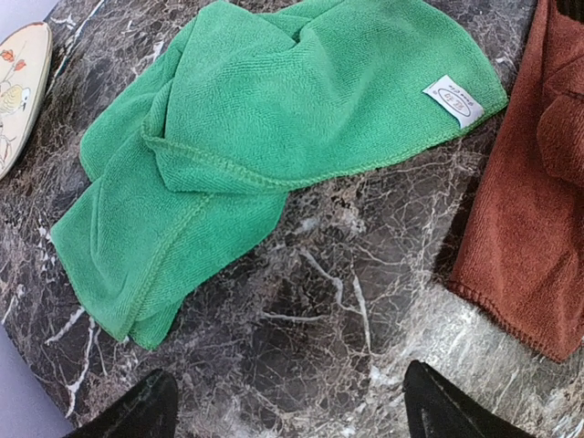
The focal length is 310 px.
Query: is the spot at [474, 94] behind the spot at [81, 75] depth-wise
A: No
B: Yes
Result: A: No
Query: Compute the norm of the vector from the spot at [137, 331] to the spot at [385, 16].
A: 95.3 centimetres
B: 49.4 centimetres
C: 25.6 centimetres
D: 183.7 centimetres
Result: C: 25.6 centimetres
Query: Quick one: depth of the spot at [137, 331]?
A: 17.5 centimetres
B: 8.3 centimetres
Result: A: 17.5 centimetres
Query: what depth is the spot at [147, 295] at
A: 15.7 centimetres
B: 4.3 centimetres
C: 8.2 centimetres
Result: A: 15.7 centimetres
